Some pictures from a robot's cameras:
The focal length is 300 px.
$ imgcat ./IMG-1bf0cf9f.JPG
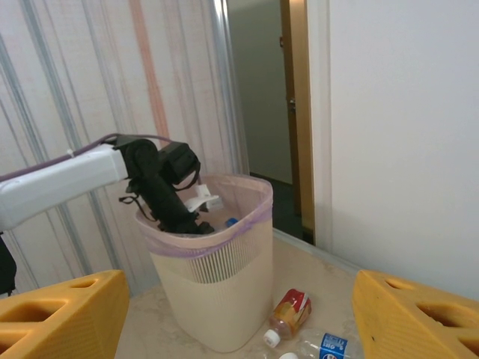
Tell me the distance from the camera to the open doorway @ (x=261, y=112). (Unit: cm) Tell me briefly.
It's about 290.3cm away.
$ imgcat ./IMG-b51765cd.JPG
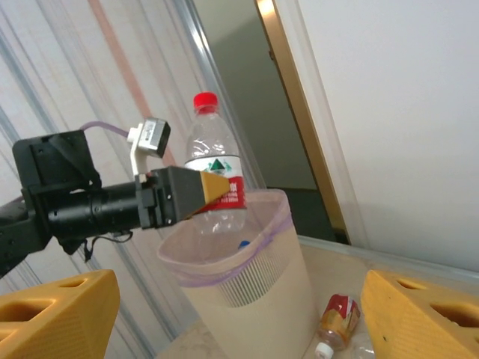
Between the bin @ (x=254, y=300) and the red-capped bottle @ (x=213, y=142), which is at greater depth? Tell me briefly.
The bin, it's more distant.
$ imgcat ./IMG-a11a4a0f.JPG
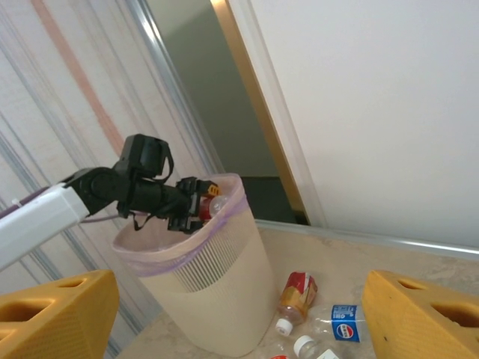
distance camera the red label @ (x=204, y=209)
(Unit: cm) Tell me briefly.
Depth: 55.5cm.
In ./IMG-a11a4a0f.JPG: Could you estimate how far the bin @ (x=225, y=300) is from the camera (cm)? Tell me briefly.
Depth: 53.1cm.
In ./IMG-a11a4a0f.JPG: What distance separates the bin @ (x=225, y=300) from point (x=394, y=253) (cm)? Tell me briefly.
About 40.9cm.
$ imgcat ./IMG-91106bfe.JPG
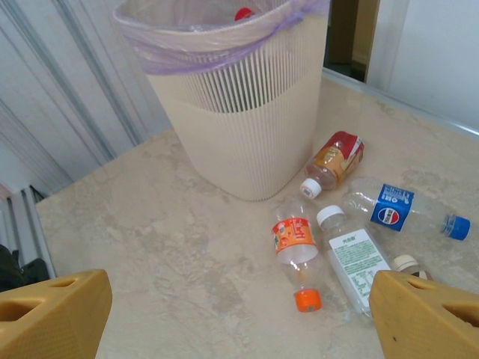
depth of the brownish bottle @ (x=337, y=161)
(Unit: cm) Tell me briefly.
Looks like 47.2cm.
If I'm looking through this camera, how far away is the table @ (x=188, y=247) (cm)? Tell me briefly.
It's roughly 47.6cm from the lens.
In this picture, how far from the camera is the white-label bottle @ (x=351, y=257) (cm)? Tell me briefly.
Approximately 37.8cm.
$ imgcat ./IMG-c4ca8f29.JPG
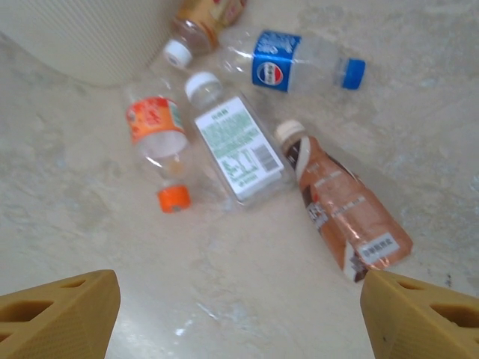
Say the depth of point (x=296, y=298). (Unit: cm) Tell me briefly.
Somewhere near 27.7cm.
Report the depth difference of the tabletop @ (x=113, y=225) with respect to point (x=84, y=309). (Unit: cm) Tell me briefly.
Estimated 25.3cm.
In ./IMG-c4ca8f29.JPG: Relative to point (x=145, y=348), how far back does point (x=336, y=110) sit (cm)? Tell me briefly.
Depth difference is 4.6cm.
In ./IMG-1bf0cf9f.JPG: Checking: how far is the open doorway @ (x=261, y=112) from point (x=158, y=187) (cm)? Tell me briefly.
It's about 251.6cm.
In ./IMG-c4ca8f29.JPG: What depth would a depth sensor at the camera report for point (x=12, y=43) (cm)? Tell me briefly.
Its depth is about 44.7cm.
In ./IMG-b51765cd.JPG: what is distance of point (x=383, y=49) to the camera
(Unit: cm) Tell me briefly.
About 60.3cm from the camera.
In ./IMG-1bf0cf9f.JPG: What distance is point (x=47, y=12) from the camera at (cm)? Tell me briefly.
The depth is 60.6cm.
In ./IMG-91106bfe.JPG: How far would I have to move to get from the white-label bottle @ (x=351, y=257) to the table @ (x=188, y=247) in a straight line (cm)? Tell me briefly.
Approximately 24.8cm.
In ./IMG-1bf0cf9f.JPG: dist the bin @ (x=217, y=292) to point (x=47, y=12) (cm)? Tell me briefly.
That's roughly 66.3cm.
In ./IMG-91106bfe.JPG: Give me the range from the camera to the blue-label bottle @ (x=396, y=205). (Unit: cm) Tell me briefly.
39.8cm from the camera.
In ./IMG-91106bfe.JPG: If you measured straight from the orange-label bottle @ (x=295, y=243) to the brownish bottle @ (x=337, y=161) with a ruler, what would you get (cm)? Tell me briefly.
It's about 16.5cm.
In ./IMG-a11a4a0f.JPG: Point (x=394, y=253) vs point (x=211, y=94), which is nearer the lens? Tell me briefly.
Pretty sure it's point (x=394, y=253).
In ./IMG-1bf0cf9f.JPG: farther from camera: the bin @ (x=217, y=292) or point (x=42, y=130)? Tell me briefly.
Point (x=42, y=130) is further.
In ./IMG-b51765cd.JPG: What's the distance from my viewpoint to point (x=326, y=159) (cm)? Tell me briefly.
Roughly 85.9cm from the viewpoint.
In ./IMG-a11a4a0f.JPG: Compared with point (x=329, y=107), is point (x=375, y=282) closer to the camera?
yes
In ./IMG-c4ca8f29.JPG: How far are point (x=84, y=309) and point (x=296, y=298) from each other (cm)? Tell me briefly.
Somewhere around 23.6cm.
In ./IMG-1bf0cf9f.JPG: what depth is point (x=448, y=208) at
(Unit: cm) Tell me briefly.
Roughly 62.8cm.
